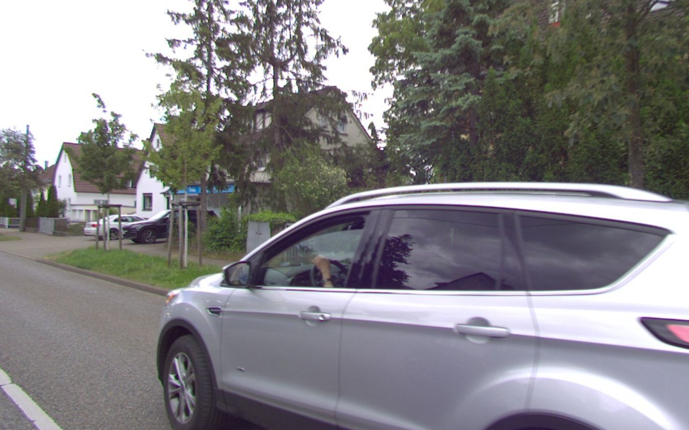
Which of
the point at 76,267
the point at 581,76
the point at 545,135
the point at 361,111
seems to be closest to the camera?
the point at 581,76

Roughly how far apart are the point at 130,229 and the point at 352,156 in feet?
36.4

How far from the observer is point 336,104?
23.5 metres

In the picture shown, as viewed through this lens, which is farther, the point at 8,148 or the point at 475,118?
the point at 8,148

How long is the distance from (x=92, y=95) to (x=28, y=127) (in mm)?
33943

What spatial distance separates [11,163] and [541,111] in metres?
42.8

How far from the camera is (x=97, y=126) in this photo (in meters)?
17.4

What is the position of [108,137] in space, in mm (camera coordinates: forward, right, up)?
(17373, -7952, 2584)

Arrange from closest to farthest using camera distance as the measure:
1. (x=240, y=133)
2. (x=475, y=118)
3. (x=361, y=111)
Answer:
(x=475, y=118)
(x=240, y=133)
(x=361, y=111)

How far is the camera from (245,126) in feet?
71.6

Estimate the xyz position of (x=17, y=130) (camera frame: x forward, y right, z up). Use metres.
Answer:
(41.37, -25.87, 6.60)

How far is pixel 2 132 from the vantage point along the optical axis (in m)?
39.7

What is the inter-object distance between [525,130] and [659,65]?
4368 millimetres

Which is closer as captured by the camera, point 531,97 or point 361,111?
point 531,97

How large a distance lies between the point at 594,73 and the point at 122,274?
11696 millimetres

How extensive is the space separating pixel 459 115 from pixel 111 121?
12.1m

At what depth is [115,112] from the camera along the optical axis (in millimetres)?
17446

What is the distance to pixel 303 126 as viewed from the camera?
25.4 metres

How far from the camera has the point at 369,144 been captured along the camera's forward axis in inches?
1152

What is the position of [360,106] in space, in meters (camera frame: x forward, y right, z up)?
(26.48, 0.91, 5.73)

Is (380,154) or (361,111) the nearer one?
(361,111)

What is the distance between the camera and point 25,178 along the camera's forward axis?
4087cm

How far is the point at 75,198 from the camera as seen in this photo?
203ft
